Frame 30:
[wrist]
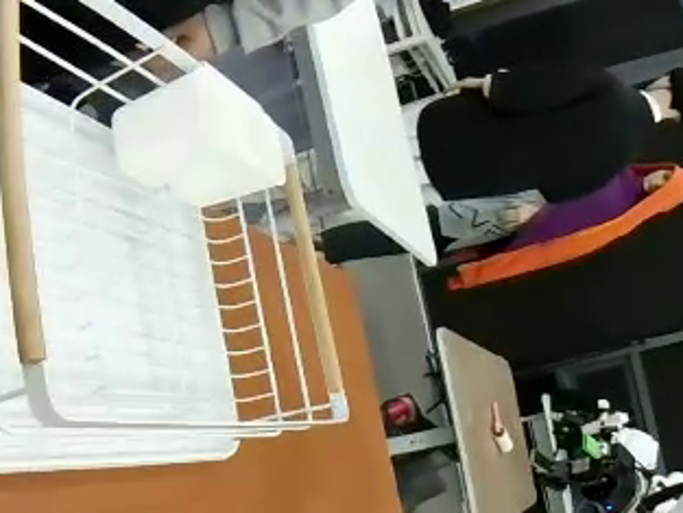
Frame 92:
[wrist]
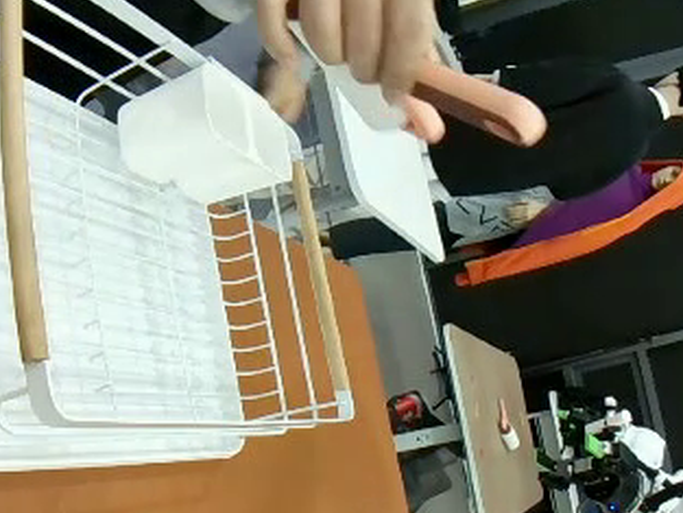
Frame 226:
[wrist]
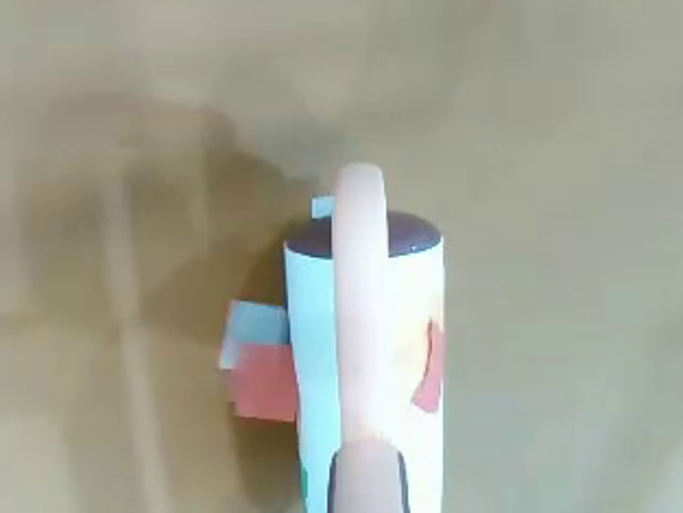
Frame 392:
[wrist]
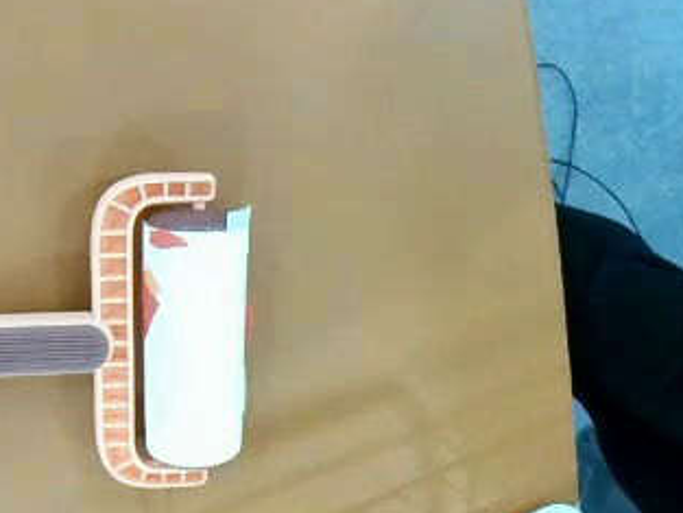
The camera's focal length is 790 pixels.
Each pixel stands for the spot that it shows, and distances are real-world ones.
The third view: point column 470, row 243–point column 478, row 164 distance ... 3 cm
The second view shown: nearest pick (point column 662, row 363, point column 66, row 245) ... Point column 66, row 245
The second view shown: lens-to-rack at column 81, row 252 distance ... 64 cm
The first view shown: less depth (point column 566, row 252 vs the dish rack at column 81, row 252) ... The dish rack at column 81, row 252
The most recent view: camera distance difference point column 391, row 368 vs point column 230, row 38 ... 7 cm
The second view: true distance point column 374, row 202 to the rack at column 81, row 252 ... 80 cm
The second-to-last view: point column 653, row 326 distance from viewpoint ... 41 cm
